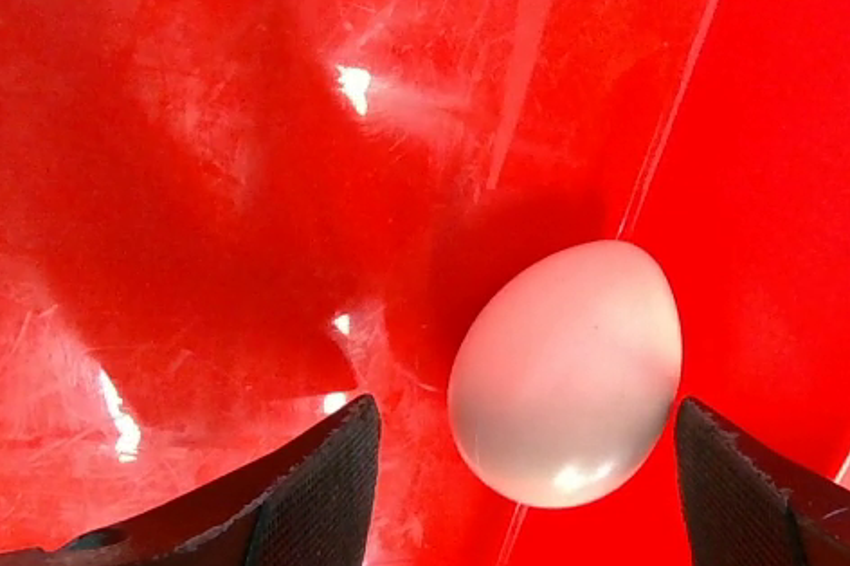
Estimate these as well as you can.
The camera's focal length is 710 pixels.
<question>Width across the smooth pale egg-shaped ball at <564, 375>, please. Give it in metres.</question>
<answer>0.046 m</answer>
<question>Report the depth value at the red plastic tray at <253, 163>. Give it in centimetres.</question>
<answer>12.9 cm</answer>
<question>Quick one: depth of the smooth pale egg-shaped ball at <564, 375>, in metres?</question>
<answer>0.142 m</answer>
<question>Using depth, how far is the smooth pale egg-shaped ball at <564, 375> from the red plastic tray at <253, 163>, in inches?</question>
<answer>2.8 in</answer>
